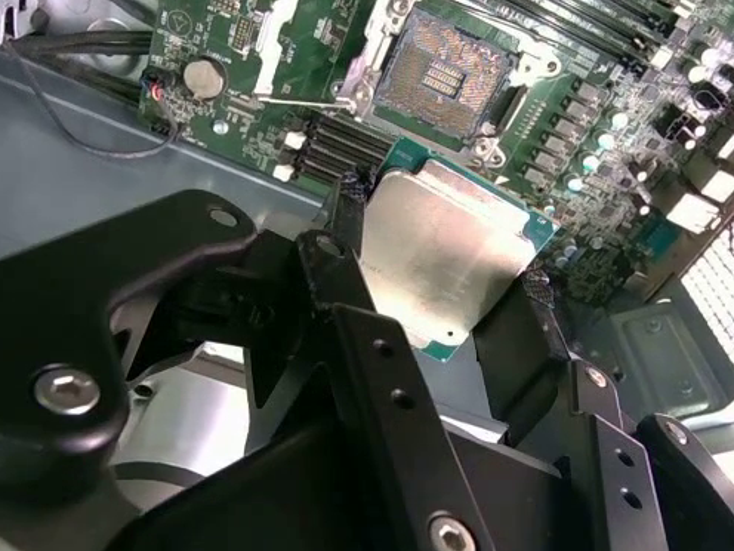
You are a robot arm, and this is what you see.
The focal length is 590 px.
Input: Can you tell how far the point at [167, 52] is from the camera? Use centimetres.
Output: 30.6 cm
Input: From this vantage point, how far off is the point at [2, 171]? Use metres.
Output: 0.254 m
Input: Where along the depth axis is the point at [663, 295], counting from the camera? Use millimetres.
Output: 325 mm
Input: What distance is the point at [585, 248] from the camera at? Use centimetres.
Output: 35.3 cm
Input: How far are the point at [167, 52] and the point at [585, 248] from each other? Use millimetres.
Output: 260 mm
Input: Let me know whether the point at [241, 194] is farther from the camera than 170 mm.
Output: Yes
